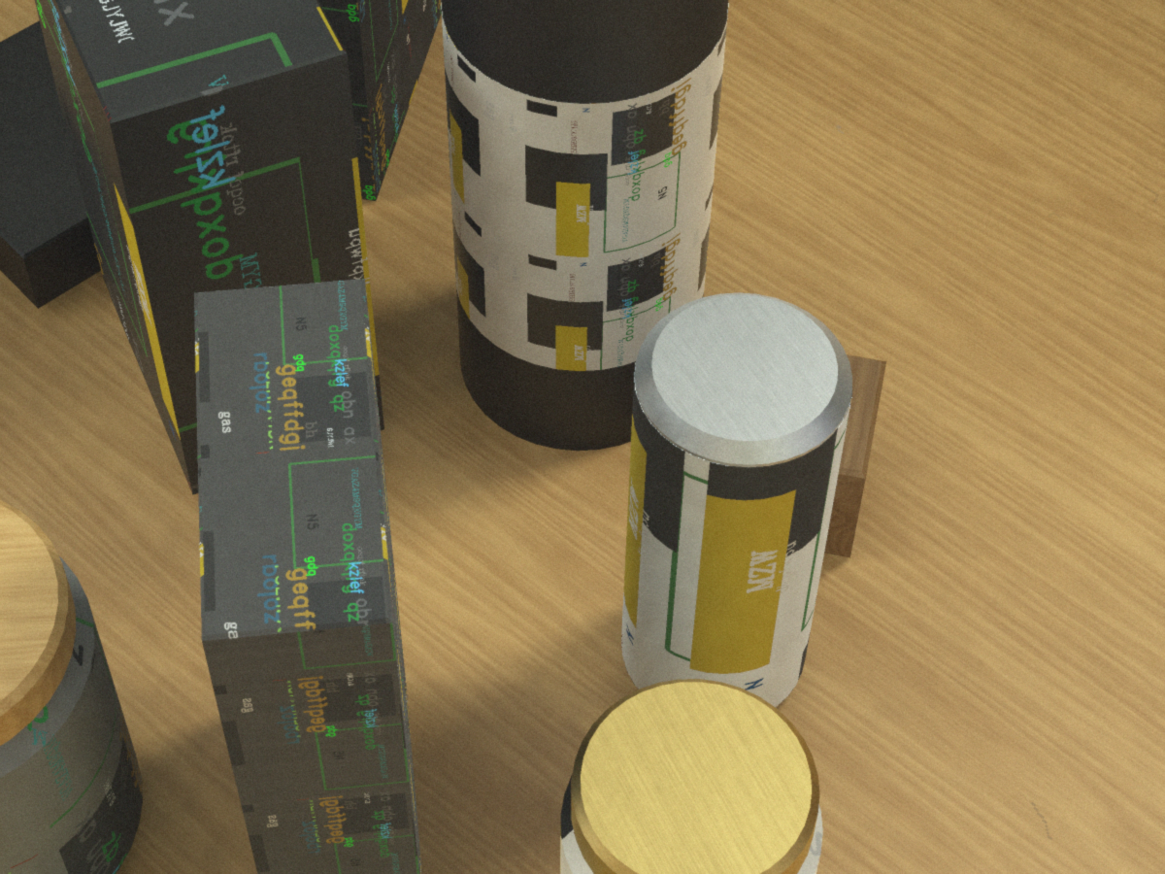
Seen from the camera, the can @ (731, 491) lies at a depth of 53.9 centimeters.
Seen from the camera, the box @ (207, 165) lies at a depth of 57.7 centimeters.
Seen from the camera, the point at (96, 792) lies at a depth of 56.9 centimeters.
